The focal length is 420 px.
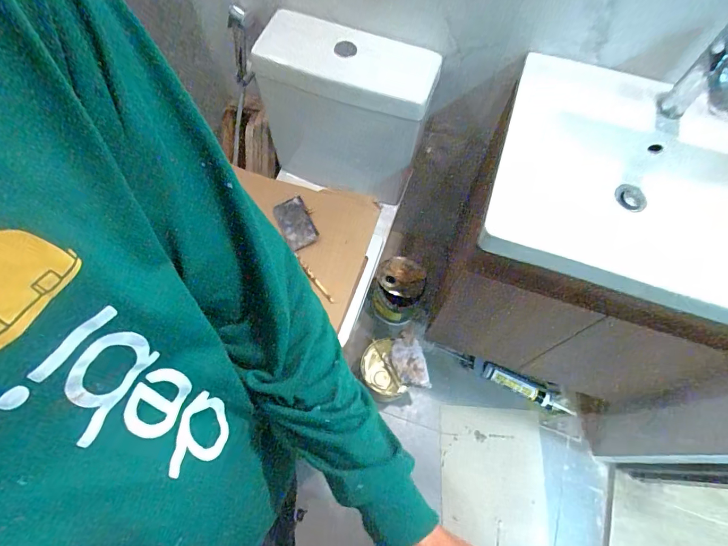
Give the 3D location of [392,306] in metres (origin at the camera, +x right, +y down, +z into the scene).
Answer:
(0.086, 0.101, 1.257)

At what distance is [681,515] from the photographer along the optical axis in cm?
119.4

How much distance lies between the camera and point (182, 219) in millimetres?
285

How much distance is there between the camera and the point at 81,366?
0.224 m

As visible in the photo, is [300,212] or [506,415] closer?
[300,212]

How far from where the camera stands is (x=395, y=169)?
106.2 centimetres

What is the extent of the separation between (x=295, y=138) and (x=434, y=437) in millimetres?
956

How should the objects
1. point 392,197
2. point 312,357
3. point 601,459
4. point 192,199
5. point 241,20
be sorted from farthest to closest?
point 601,459
point 392,197
point 241,20
point 312,357
point 192,199

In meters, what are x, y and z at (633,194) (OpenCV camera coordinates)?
(0.512, -0.149, 0.795)

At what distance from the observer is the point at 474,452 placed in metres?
1.269

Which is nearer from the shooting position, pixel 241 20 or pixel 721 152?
pixel 721 152

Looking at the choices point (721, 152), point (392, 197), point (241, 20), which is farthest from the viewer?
point (392, 197)

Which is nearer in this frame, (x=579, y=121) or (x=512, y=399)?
(x=579, y=121)

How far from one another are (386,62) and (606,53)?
47.4 cm

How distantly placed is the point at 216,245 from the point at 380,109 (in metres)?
0.631

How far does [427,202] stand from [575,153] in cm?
42.7

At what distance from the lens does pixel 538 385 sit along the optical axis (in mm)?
1290

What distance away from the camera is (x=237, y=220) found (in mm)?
287

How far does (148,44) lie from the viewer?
0.220 meters

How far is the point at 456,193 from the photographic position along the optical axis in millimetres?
1135

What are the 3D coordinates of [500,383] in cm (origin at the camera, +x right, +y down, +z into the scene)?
(42.6, 34.5, 130.3)

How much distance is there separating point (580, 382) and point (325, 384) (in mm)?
1097

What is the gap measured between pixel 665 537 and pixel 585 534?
218 mm
